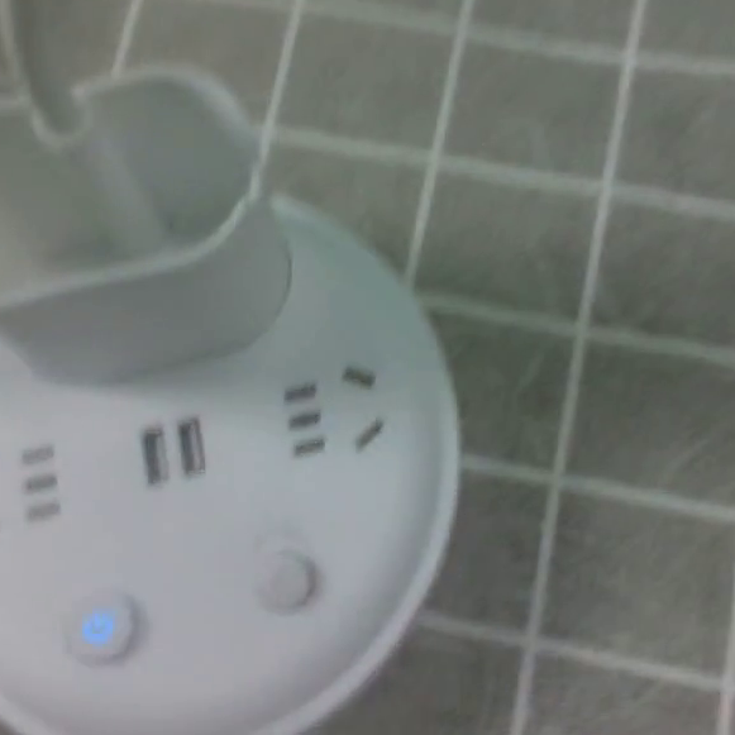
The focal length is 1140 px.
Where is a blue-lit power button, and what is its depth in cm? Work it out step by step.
Pixel: (100, 625)
Opposite edges: (66, 629), (134, 629)
Apparent span = 134 - 66 = 68 px
True span ≈ 1.6 cm
Depth = focal length · true span / apparent span = 1140 · 1.6 / 68 = 26.8 cm
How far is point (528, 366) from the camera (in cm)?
31.0
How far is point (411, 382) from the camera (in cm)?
27.9
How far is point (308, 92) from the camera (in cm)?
33.8
